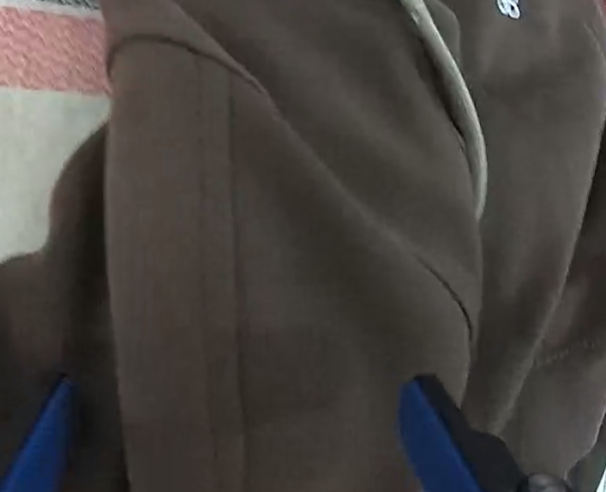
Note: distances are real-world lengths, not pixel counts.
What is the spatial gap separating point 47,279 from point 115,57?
0.056 metres

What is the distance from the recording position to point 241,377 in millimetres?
115

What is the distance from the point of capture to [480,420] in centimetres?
18.6

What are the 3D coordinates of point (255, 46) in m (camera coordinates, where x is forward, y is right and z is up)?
(0.139, -0.012, 0.055)

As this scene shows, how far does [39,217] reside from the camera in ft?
0.426

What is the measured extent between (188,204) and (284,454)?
0.206 feet

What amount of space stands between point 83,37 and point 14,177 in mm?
49

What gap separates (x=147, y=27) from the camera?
0.381ft

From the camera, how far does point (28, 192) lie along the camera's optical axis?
12.9 centimetres

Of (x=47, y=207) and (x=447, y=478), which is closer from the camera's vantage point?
(x=447, y=478)

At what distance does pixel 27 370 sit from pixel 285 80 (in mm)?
101

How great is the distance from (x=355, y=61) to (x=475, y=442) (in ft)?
0.371

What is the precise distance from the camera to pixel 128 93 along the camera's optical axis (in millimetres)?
113

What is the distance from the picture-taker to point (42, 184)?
131 mm

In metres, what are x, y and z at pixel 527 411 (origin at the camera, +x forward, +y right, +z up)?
(0.215, 0.103, -0.073)

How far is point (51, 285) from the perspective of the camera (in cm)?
11.5

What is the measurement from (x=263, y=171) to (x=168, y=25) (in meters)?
0.043

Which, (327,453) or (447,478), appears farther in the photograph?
(327,453)

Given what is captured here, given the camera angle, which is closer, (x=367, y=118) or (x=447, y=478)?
(x=447, y=478)

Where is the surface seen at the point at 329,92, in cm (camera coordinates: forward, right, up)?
(14.6, 0.8, 4.4)

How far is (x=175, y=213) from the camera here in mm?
111
